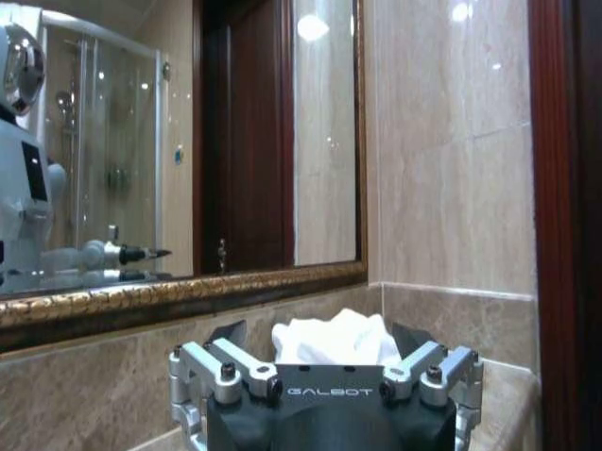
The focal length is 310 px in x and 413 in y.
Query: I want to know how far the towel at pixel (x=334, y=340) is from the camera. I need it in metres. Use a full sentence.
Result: In this image, the depth of the towel at pixel (x=334, y=340) is roughly 0.512 metres.
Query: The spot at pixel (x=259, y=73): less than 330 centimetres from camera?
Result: yes
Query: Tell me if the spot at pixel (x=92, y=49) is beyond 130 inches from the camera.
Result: no
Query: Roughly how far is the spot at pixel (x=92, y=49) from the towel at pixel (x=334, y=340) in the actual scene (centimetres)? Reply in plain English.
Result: Straight-line distance, the spot at pixel (x=92, y=49) to the towel at pixel (x=334, y=340): 198.6 centimetres.
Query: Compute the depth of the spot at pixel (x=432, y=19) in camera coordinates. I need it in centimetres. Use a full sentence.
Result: The spot at pixel (x=432, y=19) is at a depth of 83.9 centimetres.
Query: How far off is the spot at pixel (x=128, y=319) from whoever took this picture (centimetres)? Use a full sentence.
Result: Relative to the camera, the spot at pixel (x=128, y=319) sits at a depth of 41.9 centimetres.
